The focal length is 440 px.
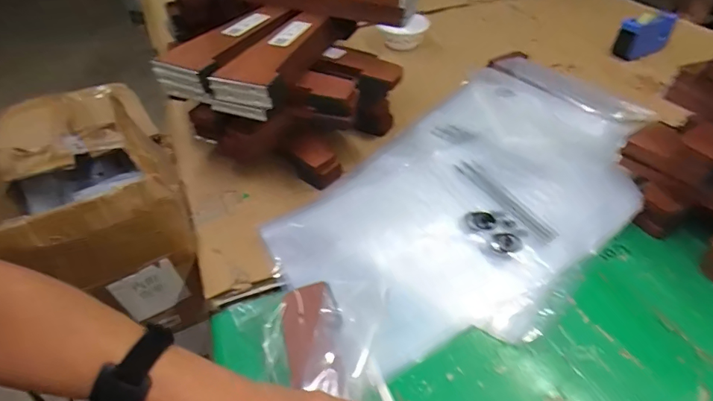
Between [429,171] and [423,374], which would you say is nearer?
[423,374]

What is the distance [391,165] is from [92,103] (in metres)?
0.591

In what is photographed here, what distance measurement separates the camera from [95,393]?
1.024ft

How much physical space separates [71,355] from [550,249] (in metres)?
0.524

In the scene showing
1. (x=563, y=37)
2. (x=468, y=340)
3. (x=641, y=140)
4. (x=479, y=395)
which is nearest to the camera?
(x=479, y=395)

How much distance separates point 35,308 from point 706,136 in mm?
694

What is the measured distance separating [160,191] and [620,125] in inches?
27.58

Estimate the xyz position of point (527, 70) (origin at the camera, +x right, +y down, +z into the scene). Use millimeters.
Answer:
(345, -263, 878)

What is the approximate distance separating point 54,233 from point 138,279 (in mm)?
115

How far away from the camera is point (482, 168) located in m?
0.669

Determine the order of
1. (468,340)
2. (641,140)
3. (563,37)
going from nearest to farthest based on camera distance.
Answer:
(468,340) < (641,140) < (563,37)

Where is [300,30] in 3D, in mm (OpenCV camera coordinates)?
(-81, -247, 634)

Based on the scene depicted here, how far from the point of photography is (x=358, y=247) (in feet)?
1.856

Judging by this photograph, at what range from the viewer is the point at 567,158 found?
26.45 inches

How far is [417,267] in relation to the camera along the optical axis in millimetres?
546

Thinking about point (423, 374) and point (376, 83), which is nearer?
point (423, 374)

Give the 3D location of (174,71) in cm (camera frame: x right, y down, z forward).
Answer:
(-24.0, -17.1, 57.6)

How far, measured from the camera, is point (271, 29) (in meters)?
0.654

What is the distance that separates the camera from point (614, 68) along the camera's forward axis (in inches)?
34.37

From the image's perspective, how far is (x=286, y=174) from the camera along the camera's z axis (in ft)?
2.177

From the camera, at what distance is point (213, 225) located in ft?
2.072

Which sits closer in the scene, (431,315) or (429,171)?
(431,315)

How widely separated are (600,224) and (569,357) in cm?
20.5
